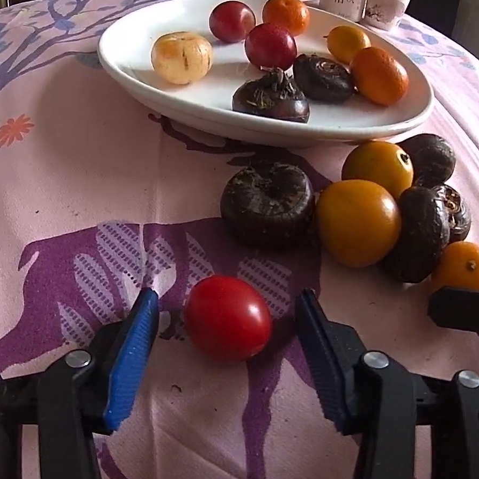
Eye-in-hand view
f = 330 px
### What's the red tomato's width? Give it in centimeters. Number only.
3.1

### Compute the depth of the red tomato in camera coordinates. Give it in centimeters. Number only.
10.0

